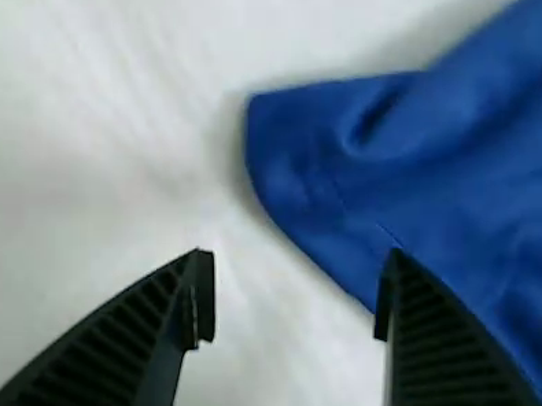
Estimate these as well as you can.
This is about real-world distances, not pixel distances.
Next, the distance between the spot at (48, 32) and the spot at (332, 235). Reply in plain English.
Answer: Roughly 9.2 centimeters.
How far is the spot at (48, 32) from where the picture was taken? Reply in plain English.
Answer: Depth: 14.7 centimeters.
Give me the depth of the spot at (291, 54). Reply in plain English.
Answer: Somewhere near 15.4 centimeters.
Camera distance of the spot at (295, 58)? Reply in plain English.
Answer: That's 15.5 centimeters.
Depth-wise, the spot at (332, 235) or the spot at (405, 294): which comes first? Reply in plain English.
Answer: The spot at (405, 294) is closer.
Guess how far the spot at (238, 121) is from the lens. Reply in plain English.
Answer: Somewhere near 16.2 centimeters.
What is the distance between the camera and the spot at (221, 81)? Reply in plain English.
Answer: Looks like 15.7 centimeters.
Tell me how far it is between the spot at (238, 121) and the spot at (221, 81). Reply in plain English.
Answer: Around 1.2 centimeters.
